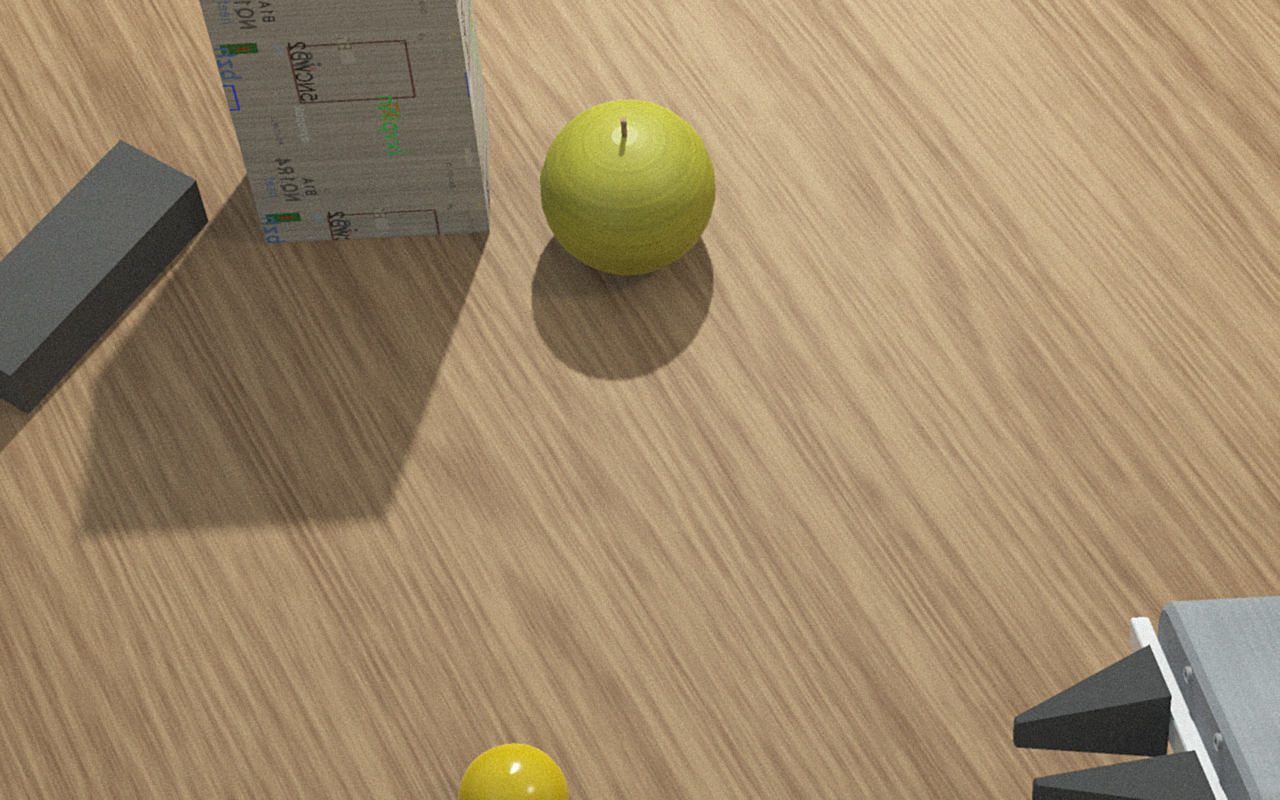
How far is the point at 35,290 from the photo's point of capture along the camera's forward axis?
0.98m

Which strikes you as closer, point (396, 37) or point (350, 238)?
point (396, 37)

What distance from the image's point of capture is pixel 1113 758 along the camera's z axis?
2.872ft

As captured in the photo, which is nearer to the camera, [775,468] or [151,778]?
[151,778]

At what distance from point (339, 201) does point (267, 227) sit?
1.42 inches

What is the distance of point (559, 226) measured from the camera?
972 millimetres

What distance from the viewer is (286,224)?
3.311 feet

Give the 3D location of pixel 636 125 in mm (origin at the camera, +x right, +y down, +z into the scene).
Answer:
(-1, -111, 963)

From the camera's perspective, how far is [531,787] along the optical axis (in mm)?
837

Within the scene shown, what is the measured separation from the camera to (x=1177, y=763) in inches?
26.63

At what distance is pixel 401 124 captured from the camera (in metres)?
0.96

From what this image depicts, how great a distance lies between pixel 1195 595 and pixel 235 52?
1.391 ft

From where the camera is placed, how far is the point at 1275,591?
35.87 inches

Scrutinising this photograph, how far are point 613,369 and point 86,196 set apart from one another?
235 mm

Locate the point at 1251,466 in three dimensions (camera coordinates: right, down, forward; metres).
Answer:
(0.242, 0.026, 0.942)

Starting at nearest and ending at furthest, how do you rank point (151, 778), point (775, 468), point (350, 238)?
point (151, 778)
point (775, 468)
point (350, 238)

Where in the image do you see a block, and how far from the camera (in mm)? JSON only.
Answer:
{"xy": [89, 266], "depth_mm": 982}

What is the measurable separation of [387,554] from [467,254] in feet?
0.49
